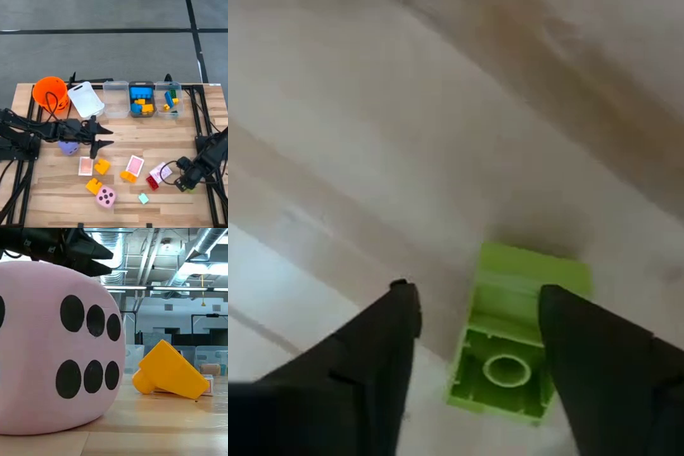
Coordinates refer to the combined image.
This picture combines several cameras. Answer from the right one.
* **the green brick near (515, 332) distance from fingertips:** 1.4 cm
